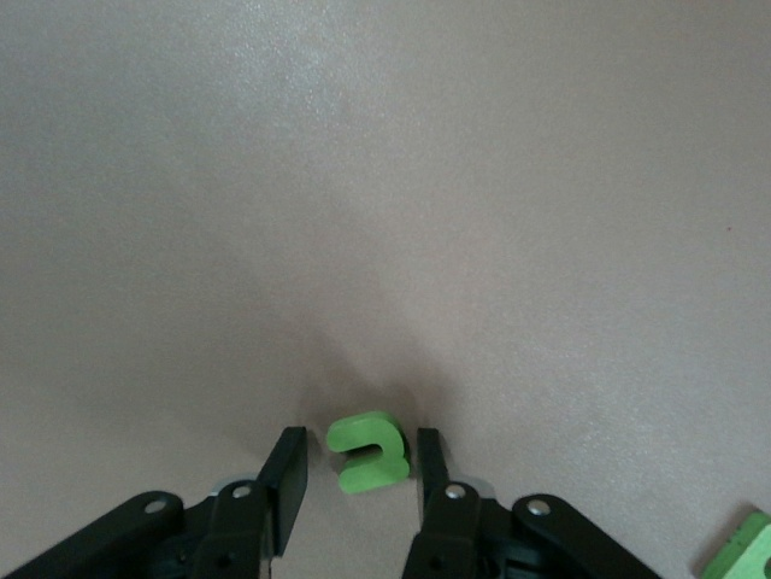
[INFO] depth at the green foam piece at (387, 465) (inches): 5.9
